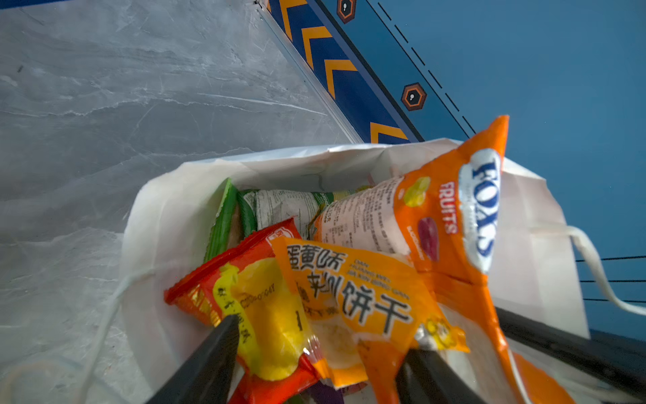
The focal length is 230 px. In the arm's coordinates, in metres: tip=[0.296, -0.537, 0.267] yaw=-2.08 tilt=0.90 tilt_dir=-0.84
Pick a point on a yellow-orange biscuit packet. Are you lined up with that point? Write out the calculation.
Yellow-orange biscuit packet: at (368, 302)
Spot straight below the gripper: (299, 324)
Offset right in the image ≈ 0.011 m
Offset up in the image ≈ 0.009 m
Image right, in the arm's axes = (cos(yaw), sin(yaw)) = (cos(-2.08), sin(-2.08)) = (-0.487, -0.873)
Image up, in the arm's axes = (-sin(yaw), cos(yaw)) = (0.873, -0.487)
Move = offset right * image right + offset up * image up = 0.011 * (-0.487, -0.873) + 0.009 * (0.873, -0.487) = (0.002, -0.014) m
Target = tip + move = (0.296, -0.537) + (0.002, -0.014) = (0.298, -0.551) m
Distance to move = sqrt(0.002^2 + (-0.014)^2) = 0.014 m
Lined up (within 0.02 m)? 0.014 < 0.02, so yes
